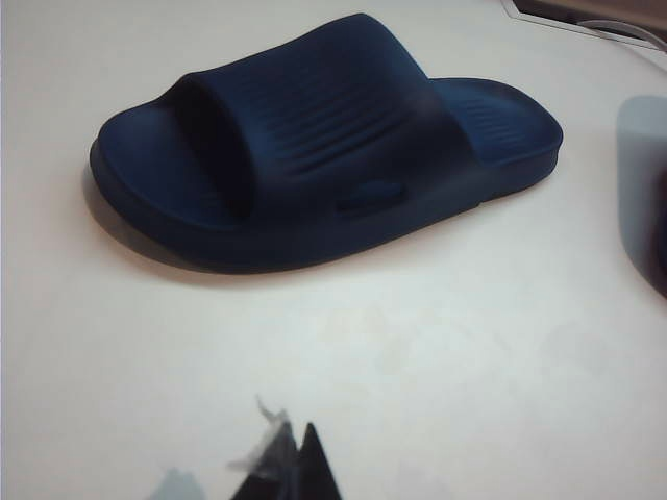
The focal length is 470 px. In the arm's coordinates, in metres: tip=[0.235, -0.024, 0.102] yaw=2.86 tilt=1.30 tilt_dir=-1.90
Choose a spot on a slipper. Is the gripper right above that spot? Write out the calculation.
Slipper: pixel (314, 150)
Where the gripper would land: below the image
Offset right in the image ≈ -0.002 m
Offset up in the image ≈ 0.132 m
Image right, in the arm's axes = (cos(yaw), sin(yaw)) = (cos(2.86), sin(2.86)) = (-0.961, 0.278)
Image up, in the arm's axes = (-sin(yaw), cos(yaw)) = (-0.278, -0.961)
Move = offset right × image right + offset up × image up = -0.002 × (-0.961, 0.278) + 0.132 × (-0.278, -0.961) = (-0.035, -0.127) m
Goal = tip + move = (0.235, -0.024) + (-0.035, -0.127) = (0.200, -0.151) m
Length of the move = √((-0.035)² + (-0.127)²) = 0.132 m
Lined up (within 0.02 m)? 0.132 ≥ 0.02, so no
